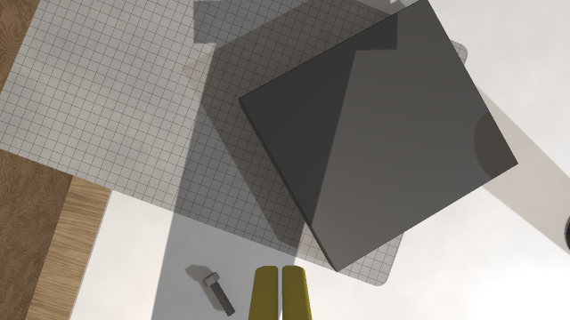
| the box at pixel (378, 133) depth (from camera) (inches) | 13.7 |
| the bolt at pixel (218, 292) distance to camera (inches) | 14.0 |
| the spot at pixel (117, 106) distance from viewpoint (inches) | 14.3 |
